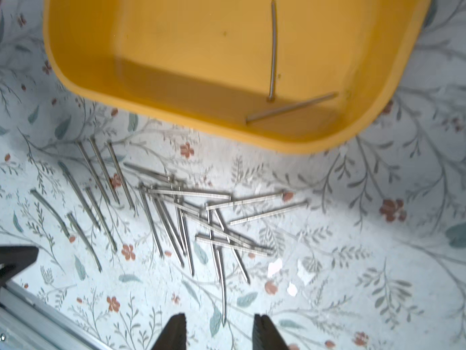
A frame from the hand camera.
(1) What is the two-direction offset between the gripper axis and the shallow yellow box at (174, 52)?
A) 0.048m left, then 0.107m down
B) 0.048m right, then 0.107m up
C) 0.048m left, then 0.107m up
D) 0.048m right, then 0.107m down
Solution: C
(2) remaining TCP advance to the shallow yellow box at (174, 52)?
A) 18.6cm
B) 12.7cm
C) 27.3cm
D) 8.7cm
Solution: A
